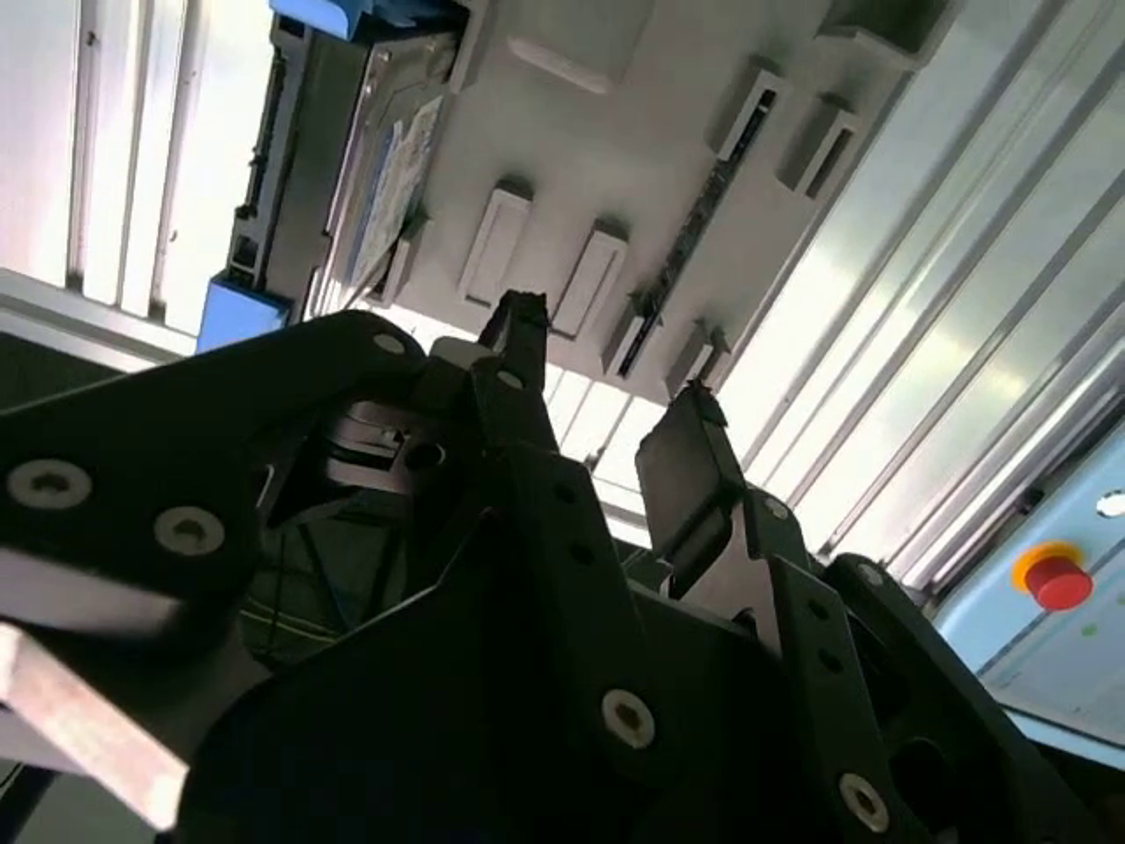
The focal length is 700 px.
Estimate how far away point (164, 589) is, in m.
0.058
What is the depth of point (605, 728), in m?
0.060
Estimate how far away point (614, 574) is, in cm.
8.0
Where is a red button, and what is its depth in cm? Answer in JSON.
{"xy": [1060, 584], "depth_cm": 36.9}
